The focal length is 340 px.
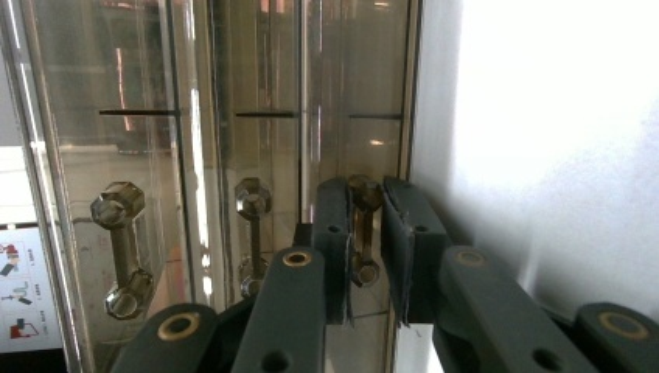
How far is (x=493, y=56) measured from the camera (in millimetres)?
78

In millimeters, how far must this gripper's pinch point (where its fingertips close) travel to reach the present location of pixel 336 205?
34

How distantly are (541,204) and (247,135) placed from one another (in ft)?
0.22

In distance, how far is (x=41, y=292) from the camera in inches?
46.57

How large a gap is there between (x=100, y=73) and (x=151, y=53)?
0.45 inches

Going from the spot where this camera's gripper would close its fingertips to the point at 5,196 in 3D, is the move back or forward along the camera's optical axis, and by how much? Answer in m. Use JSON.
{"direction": "forward", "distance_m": 0.909}

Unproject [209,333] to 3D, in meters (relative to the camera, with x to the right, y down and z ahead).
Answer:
(-0.019, 0.023, 0.052)

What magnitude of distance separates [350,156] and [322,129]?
11 mm

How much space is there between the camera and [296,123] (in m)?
0.09

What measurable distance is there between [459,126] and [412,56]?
0.89 inches

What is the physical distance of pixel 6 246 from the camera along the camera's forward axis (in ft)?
3.68

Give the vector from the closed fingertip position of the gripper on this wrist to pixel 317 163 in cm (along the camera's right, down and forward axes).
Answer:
(-1.3, -1.3, -2.5)

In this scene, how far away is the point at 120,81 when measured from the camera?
2.86 inches

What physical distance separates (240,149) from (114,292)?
4.4 cm

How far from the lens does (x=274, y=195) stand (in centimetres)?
8.7

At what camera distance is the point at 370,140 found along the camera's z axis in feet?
0.30

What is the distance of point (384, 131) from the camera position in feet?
0.30

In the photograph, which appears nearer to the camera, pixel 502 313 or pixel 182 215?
pixel 502 313

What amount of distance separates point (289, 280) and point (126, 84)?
0.06 m

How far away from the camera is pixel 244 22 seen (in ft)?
0.25

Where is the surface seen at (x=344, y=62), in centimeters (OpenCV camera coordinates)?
(0.4, -3.1, 8.5)

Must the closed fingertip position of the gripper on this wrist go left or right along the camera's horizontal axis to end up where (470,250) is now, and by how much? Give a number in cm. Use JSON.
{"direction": "right", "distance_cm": 1.9}

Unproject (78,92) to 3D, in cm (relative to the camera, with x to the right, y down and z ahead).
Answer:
(-5.3, -2.0, 7.1)

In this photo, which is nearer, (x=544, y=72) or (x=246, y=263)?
(x=544, y=72)
